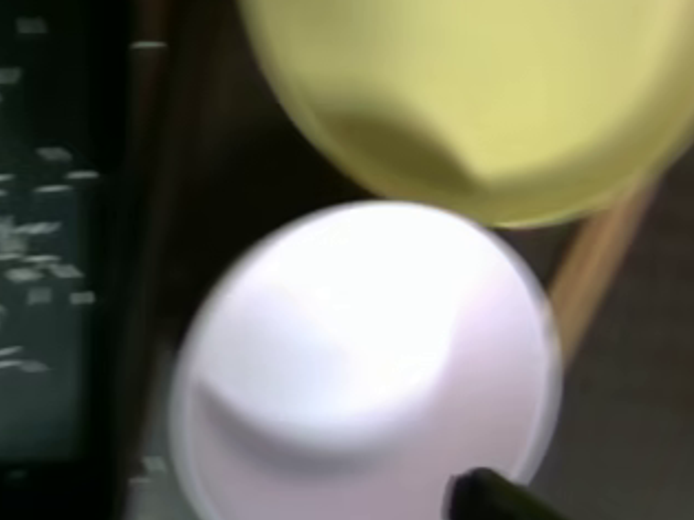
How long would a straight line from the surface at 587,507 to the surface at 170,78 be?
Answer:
9.6 inches
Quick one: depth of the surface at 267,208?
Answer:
About 9.6 inches.
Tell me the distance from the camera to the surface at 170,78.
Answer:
I'd estimate 8.8 inches.
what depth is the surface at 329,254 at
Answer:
Somewhere near 9.3 inches.
